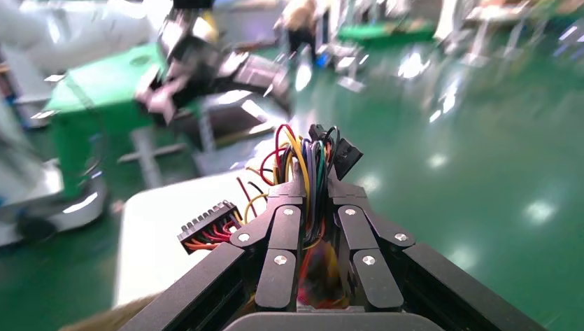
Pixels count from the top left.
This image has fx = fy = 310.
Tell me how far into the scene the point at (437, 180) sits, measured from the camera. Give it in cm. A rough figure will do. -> 216 centimeters.
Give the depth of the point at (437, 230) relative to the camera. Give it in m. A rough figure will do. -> 1.74 meters.
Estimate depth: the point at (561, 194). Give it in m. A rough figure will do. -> 1.99 meters.
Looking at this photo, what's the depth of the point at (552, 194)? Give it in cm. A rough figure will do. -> 199 centimeters.
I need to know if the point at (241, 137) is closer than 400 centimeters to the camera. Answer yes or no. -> Yes.
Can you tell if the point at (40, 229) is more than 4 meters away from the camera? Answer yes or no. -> No.
